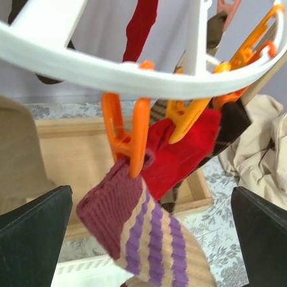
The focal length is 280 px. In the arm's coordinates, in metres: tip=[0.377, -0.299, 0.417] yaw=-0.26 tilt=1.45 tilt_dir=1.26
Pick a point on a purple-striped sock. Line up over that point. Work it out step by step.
Purple-striped sock: pixel (139, 225)
Going straight down, the gripper lands at: (122, 227)
Error right in the image: about 0.016 m
Error up in the image: about 0.007 m
Image right, in the arm's axes = (cos(yaw), sin(yaw)) = (cos(-0.26), sin(-0.26)) = (0.966, -0.257)
Image up, in the arm's axes = (-sin(yaw), cos(yaw)) = (0.257, 0.966)
Move = error right * image right + error up * image up = 0.016 * (0.966, -0.257) + 0.007 * (0.257, 0.966) = (0.017, 0.003) m
New position = tip + move = (0.377, -0.299) + (0.017, 0.003) = (0.394, -0.296) m
Distance to move = sqrt(0.017^2 + 0.003^2) = 0.017 m
Lined up before moving (within 0.02 m)? 0.017 < 0.02, so yes
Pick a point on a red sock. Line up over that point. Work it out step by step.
Red sock: pixel (179, 153)
Going straight down, the gripper lands at: (122, 227)
Error right in the image: about 0.048 m
Error up in the image: about 0.073 m
Image right, in the arm's axes = (cos(yaw), sin(yaw)) = (cos(-0.26), sin(-0.26)) = (0.966, -0.257)
Image up, in the arm's axes = (-sin(yaw), cos(yaw)) = (0.257, 0.966)
Move = error right * image right + error up * image up = 0.048 * (0.966, -0.257) + 0.073 * (0.257, 0.966) = (0.065, 0.058) m
New position = tip + move = (0.377, -0.299) + (0.065, 0.058) = (0.442, -0.241) m
Distance to move = sqrt(0.065^2 + 0.058^2) = 0.087 m
Lined up before moving (within 0.02 m)? 0.087 >= 0.02, so no
